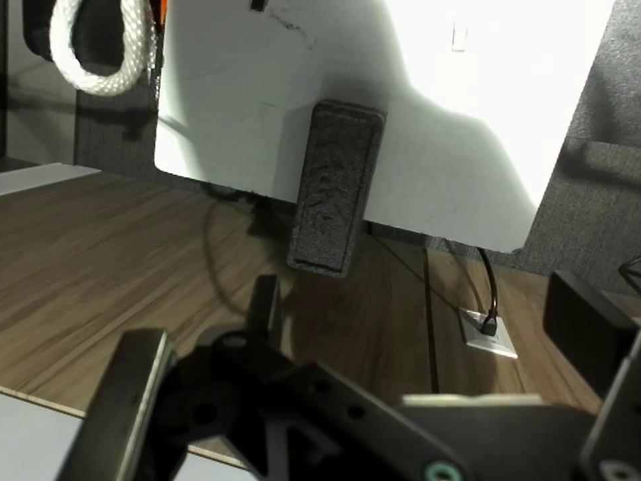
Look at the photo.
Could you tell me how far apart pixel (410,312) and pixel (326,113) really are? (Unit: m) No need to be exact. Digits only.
0.59

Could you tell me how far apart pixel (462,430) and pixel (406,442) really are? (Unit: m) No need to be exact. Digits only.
0.02

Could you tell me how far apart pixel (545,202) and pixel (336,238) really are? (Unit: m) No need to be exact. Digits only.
0.99

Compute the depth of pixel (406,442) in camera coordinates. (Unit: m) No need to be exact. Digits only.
0.07

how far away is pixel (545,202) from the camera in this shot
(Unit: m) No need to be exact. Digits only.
1.19

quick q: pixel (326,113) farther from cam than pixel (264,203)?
no

